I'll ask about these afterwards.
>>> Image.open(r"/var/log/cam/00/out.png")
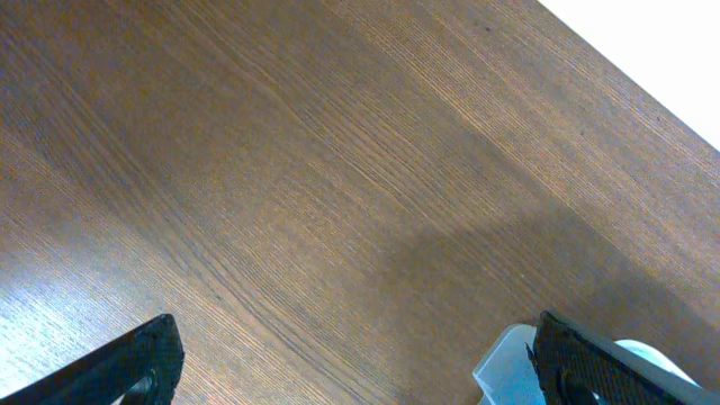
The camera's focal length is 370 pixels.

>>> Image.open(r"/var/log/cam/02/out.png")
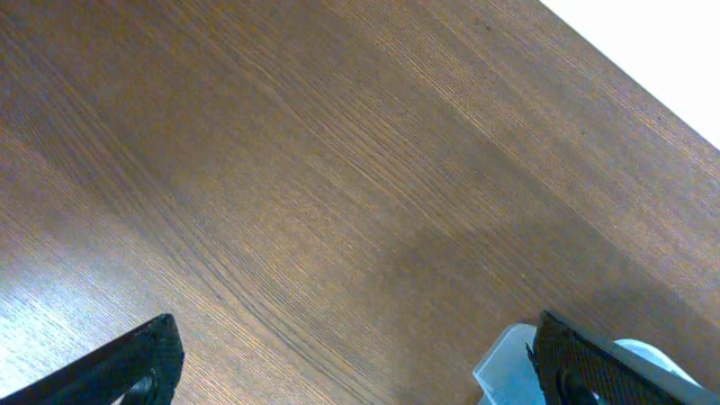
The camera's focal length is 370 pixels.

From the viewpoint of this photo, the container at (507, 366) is 338 mm away.
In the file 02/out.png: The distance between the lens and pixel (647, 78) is 369 mm.
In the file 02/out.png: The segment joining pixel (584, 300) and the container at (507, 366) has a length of 98 mm.
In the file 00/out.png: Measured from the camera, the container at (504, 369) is 334 mm away.
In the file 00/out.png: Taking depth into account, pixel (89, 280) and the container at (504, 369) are 382 mm apart.
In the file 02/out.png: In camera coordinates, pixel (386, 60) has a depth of 355 mm.
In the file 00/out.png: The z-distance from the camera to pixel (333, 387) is 327 mm.
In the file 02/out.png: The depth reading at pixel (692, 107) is 369 mm.
